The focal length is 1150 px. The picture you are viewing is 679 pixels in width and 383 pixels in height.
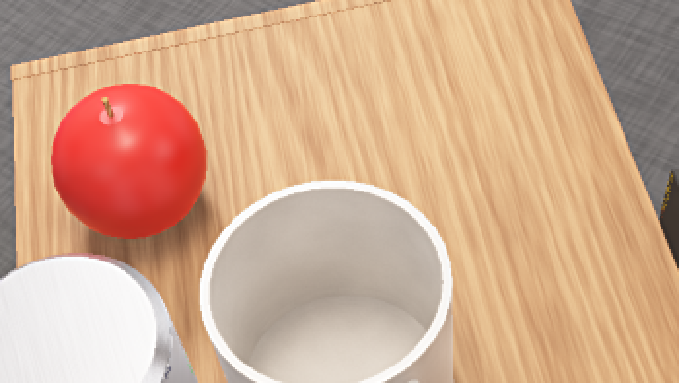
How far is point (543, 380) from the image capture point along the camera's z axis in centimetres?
45.4

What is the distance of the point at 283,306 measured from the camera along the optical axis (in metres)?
0.471

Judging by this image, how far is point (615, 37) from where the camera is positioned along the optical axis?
2.864 feet

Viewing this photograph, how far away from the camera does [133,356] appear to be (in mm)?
350

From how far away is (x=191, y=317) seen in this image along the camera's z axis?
0.484 metres
